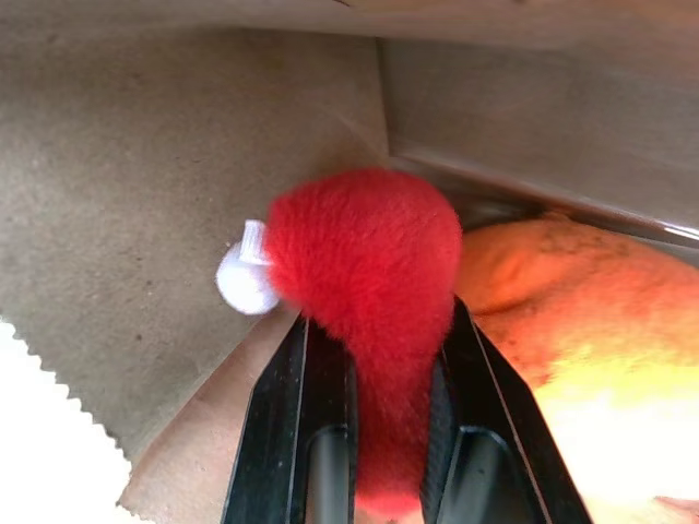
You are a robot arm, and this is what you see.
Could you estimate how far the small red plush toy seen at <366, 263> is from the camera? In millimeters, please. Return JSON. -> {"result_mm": 66}
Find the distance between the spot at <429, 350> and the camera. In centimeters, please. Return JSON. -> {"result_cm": 6.8}
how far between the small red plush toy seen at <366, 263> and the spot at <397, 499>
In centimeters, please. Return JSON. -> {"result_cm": 3.9}
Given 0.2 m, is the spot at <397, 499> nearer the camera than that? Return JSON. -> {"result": true}
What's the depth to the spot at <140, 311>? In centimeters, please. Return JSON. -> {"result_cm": 7.1}
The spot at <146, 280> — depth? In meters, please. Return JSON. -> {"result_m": 0.071}
